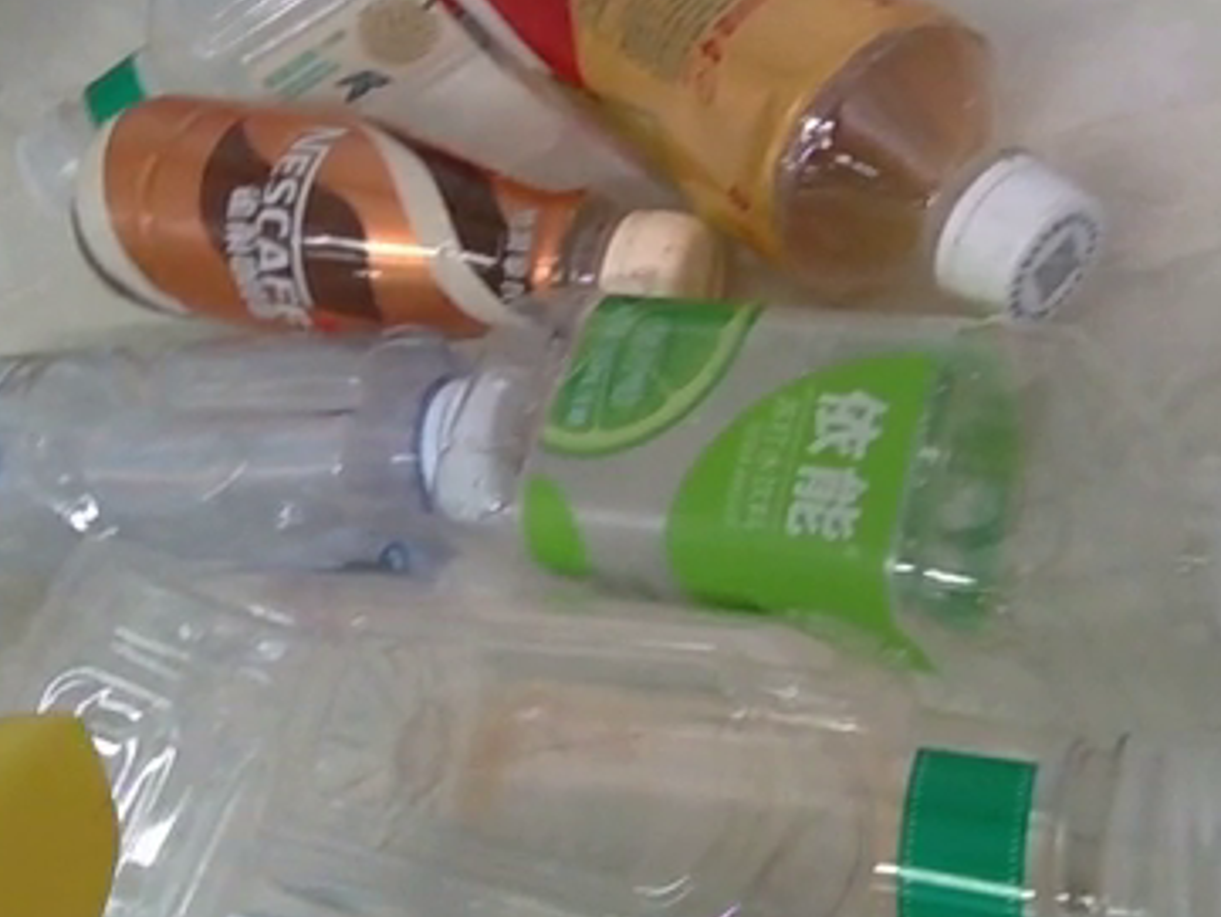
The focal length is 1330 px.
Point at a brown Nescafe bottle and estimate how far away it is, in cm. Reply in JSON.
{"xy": [282, 218], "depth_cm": 30.9}
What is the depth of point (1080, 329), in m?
0.28
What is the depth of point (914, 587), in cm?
20.8
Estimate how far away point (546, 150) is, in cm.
36.3
